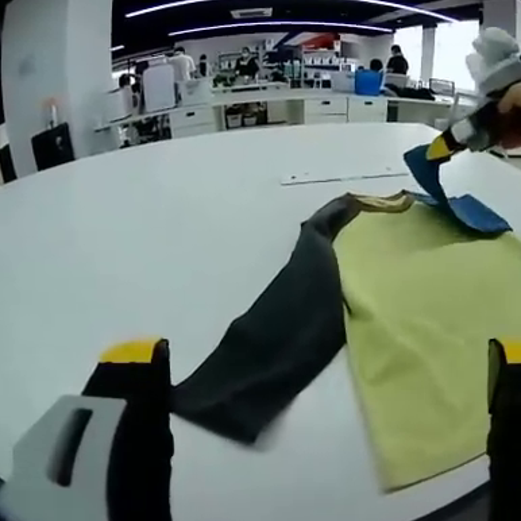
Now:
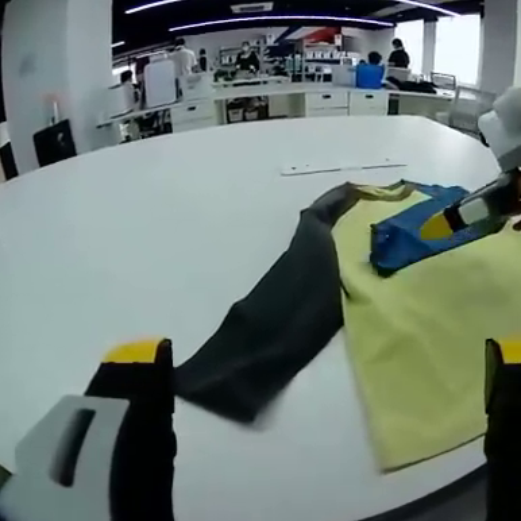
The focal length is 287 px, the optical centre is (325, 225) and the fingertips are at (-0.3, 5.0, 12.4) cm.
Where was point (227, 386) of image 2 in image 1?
[227, 406]
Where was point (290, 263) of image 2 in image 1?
[291, 278]
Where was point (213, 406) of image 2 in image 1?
[213, 427]
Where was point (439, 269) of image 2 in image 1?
[441, 282]
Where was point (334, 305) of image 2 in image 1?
[336, 322]
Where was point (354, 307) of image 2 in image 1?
[356, 323]
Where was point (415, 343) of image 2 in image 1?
[418, 361]
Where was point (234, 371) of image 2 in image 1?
[234, 391]
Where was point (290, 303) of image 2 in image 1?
[291, 320]
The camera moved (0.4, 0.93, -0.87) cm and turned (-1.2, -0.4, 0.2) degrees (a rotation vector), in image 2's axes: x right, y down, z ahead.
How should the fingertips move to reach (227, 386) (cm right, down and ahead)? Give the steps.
Same point in image 1: (227, 406)
Lens distortion: too large to triangulate
Estimated depth ≈ 20.0 cm
Right of the camera ≈ -8.1 cm
Down from the camera ≈ 13.4 cm
Offset = (right, down, depth) - fingertips = (-8.1, 13.4, 20.0) - (-0.3, 5.0, 12.4) = (-7.8, 8.4, 7.6) cm
Between the fingers? no
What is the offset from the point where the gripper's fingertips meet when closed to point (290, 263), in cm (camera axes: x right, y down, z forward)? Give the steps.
Same point in image 1: (291, 278)
Lens distortion: small
Without the rotation = (291, 278) rotated by (1.2, 0.4, -0.2) degrees = (293, 272)
Disparity in y = 272 - 263 = 9 px, too small to triangulate
Estimated depth ≈ 34.2 cm
Right of the camera = (x - centre x) * depth / focal length = (290 - 325) * 34.2 / 287 = -4.2 cm
Down from the camera = (y - centre y) * depth / focal length = (263 - 225) * 34.2 / 287 = 4.5 cm
Offset = (right, down, depth) - fingertips = (-4.2, 4.5, 34.2) - (-0.3, 5.0, 12.4) = (-3.9, -0.5, 21.8) cm
Between the fingers? no
